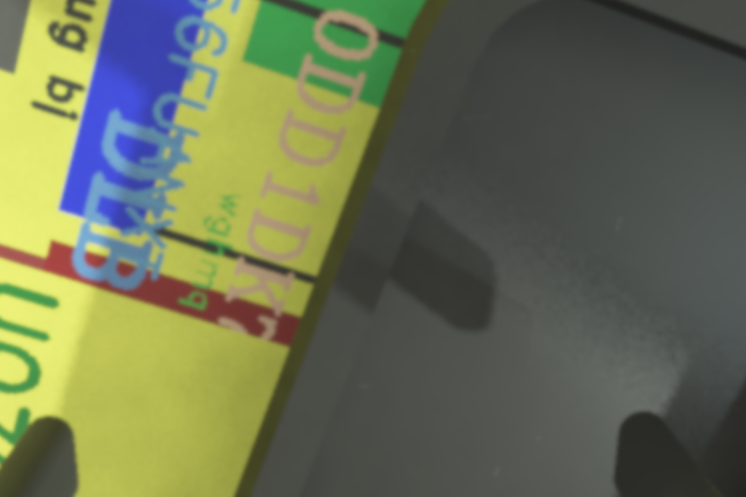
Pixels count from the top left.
**Question:** What is the distance that the fingertips are from the tray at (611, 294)?
**Answer:** 5.5 centimetres.

